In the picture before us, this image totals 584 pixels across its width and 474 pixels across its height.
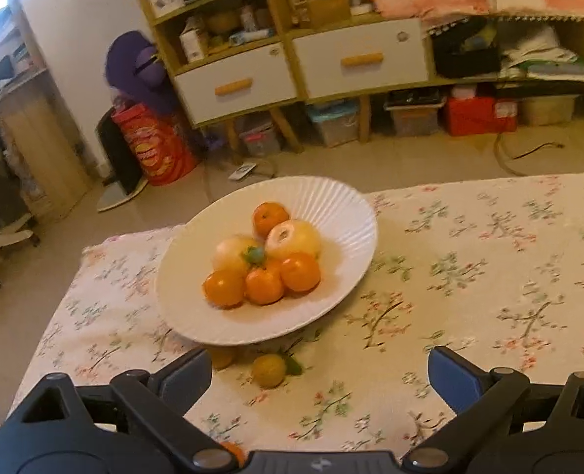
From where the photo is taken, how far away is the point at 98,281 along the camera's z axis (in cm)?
43.8

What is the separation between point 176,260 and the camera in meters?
0.358

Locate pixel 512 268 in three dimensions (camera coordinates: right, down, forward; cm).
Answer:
(18.3, 2.4, 26.6)

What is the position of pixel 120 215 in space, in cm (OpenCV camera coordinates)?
(-67.7, -9.3, 134.1)

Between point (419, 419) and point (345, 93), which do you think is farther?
point (345, 93)

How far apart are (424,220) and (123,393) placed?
0.322 meters

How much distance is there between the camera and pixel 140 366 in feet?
1.037

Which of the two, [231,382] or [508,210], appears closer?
[231,382]

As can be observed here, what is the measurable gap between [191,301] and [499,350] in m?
0.257

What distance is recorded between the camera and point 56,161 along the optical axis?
60.29 inches

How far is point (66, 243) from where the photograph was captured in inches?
53.57

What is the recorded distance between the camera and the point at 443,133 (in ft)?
3.523

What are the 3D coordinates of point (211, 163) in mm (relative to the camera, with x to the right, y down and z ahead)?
(-313, -287, 1377)

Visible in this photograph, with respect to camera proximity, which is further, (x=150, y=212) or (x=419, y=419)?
(x=150, y=212)

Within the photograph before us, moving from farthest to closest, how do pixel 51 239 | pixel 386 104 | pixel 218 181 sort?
1. pixel 51 239
2. pixel 218 181
3. pixel 386 104

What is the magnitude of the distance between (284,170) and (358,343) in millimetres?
949

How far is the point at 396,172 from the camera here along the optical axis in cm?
98.8

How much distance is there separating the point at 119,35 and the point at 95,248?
1175 millimetres

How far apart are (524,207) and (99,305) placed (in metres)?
0.485

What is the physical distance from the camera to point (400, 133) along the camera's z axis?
111.8 centimetres

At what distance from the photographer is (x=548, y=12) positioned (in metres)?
0.698

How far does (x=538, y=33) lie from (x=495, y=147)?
1.354 feet

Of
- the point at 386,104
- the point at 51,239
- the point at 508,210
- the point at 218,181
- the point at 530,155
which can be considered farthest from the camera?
the point at 51,239
